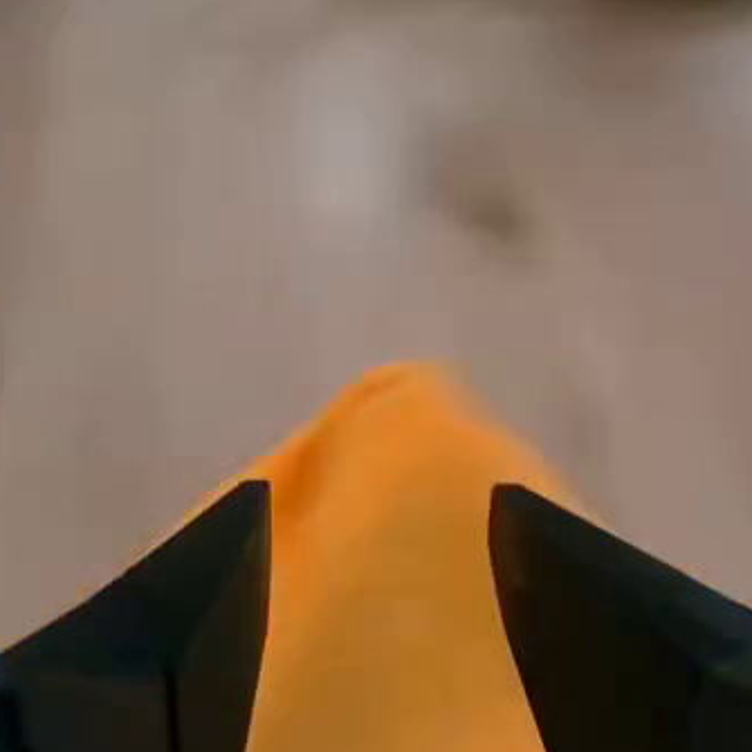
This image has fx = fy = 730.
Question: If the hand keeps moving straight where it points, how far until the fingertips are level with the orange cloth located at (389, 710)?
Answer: That'd be 40 mm.

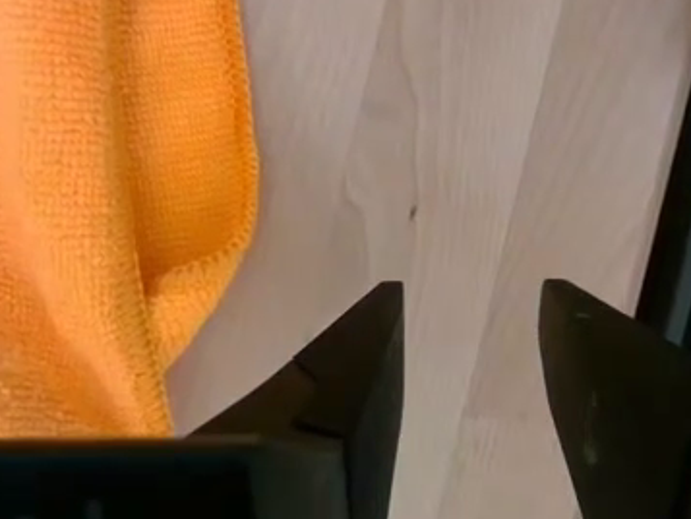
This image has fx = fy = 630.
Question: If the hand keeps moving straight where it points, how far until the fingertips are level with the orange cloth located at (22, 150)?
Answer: That'd be 28 mm.

